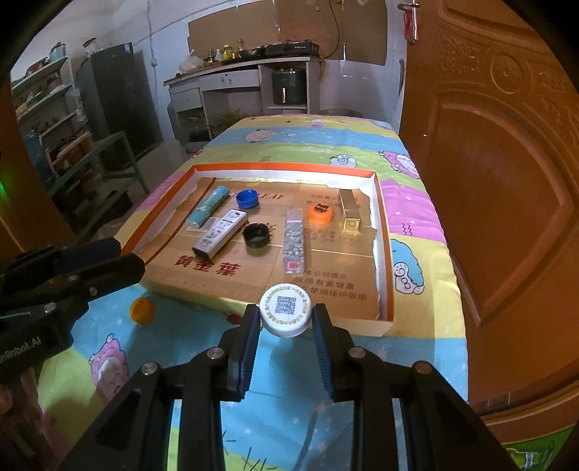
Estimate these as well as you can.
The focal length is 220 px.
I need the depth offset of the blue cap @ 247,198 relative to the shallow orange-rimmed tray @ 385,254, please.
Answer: 98 millimetres.
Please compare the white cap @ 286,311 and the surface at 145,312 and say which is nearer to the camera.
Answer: The white cap @ 286,311.
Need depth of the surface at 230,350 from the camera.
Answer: 81 millimetres.
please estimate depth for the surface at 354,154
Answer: 393 millimetres.
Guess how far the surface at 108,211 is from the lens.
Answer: 1159 millimetres.
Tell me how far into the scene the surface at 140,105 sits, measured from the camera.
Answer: 1745 millimetres.
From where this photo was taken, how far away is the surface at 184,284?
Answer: 199 millimetres.
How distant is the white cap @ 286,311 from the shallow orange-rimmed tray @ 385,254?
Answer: 132 millimetres.
